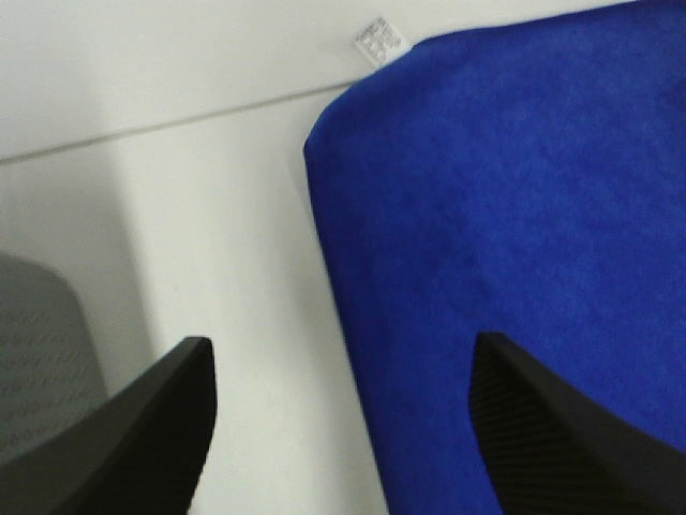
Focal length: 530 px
**Checking: how far is the spot at 94,368 from my camera right now?**
about 30.2 centimeters

**How far back from the lens is the spot at 310,336?**
about 32.0 centimeters

**camera to the spot at 38,47 distance pls**
about 34.5 centimeters

**The spot at 458,440 is less than 20 centimeters from camera, true? Reply YES or NO.**
NO

**What's the range from the camera to the spot at 211,313?**
about 32.0 centimeters

